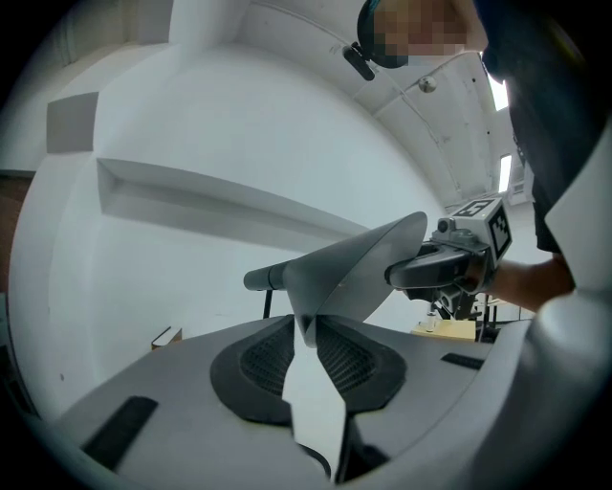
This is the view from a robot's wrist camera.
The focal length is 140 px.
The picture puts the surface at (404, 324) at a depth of 110.8 cm.
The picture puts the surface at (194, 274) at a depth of 44.9 cm.
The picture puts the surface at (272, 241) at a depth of 63.2 cm.
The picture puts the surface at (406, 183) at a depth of 132.2 cm.
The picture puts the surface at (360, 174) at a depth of 81.4 cm.
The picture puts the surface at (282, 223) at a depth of 67.6 cm.
